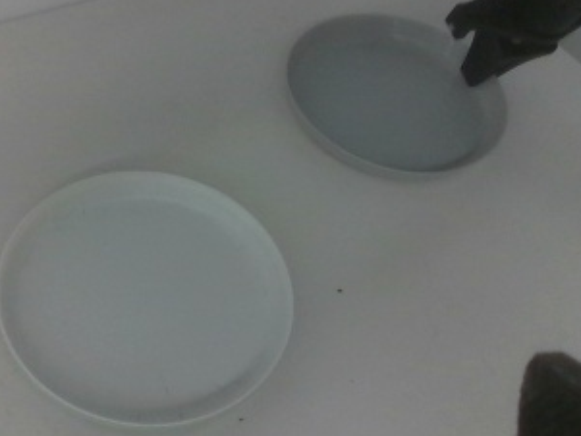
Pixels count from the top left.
> Width across the grey bowl near (398, 97), please.
about 19.1 cm
> The pale bowl near (143, 296) to the grey bowl near (398, 97), how far?
about 30.8 cm
> Report the depth value at the grey bowl near (398, 97).
about 75.5 cm
> Tell me the distance between the camera and the pale bowl near (143, 296).
about 58.2 cm
